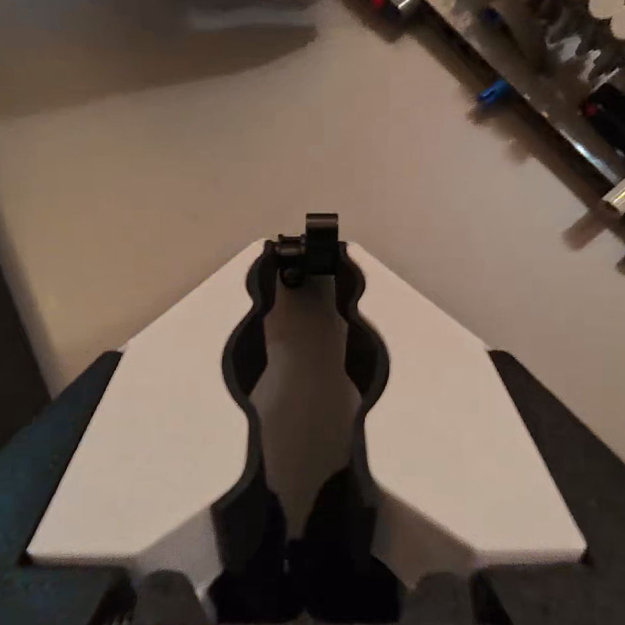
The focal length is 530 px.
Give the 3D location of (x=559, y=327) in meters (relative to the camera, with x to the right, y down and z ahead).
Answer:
(0.073, 0.004, 0.156)

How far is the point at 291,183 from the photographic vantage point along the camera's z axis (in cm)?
16.8

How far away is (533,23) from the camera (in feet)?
0.508

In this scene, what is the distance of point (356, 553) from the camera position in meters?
0.149

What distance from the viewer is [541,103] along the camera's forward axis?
15.6 cm

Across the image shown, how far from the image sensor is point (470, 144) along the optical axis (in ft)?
0.543

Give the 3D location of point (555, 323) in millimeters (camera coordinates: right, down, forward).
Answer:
(72, 3, 156)

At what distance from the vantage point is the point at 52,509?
6.9 cm

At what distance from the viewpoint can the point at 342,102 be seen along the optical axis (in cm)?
17.0

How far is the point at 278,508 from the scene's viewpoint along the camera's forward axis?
0.499ft

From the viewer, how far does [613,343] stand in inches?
6.07

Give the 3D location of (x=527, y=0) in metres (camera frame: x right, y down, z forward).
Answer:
(0.063, -0.092, 0.154)
